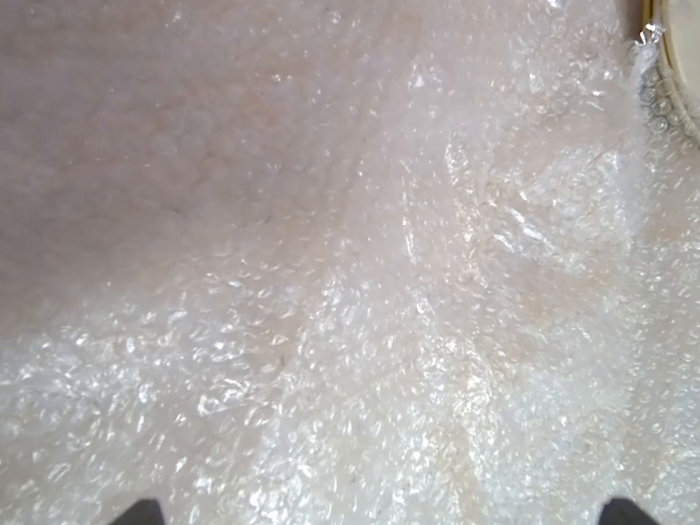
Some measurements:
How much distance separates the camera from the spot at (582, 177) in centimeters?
Maybe 26cm.
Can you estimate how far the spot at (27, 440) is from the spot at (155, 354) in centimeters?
The distance is about 5cm.
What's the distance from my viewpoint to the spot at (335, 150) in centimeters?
The depth is 20cm.
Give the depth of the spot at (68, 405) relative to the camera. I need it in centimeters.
It's about 16cm away.
